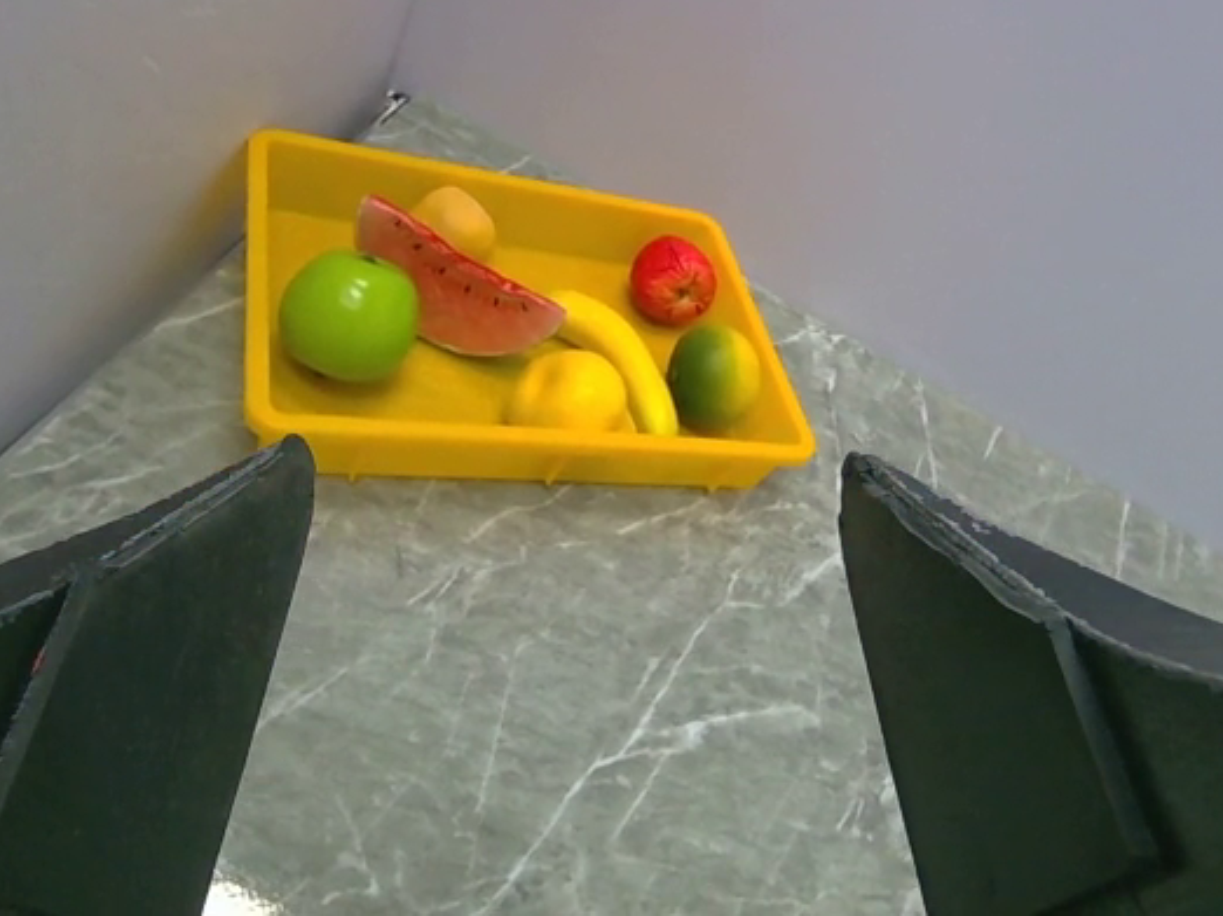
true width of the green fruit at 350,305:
7.8 centimetres.
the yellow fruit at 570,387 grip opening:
6.9 centimetres.
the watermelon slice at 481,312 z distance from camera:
60.1 centimetres.
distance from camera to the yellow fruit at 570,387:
56.3 centimetres.
